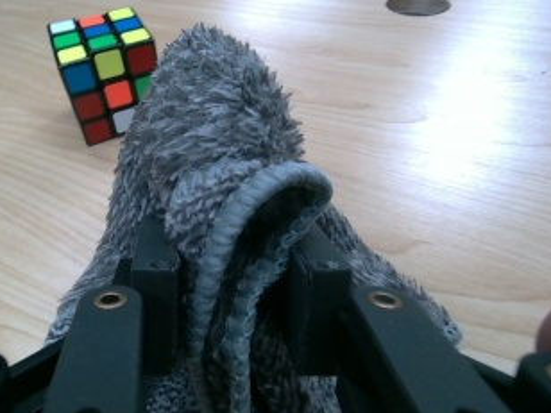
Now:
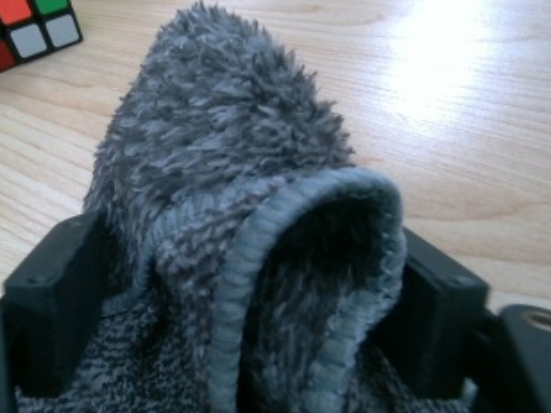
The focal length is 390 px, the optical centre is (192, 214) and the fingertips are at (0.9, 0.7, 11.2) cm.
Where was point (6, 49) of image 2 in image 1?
[106, 125]
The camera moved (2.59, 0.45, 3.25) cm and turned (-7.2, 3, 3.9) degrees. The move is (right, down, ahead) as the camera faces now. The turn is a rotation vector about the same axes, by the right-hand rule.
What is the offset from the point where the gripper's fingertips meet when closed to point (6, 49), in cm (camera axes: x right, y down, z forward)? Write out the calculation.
Match in image 1: (106, 125)
Lens distortion: small
Without the rotation = (106, 125) rotated by (7.2, -3, -3.9) degrees = (73, 77)
Parallax in x = 73 - 6 = 67 px
Pixels from centre = 73 - 192 = -119 px
Depth = (focal length · move right - pixels from centre · move ahead) / parallax = (390 · 2.59 - (-119) · 3.25) / 67 = (1010.1 - (-386.75)) / 67 = 1396.85 / 67 = 20.8 cm
Right of the camera = (x - centre x) · depth / focal length = (6 - 192) · 20.8 / 390 = -9.9 cm
Down from the camera = (y - centre y) · depth / focal length = (49 - 214) · 20.8 / 390 = -8.8 cm
Offset = (right, down, depth) - fingertips = (-9.9, -8.8, 20.8) - (0.9, 0.7, 11.2) = (-10.8, -9.5, 9.6) cm
Between the fingers? no
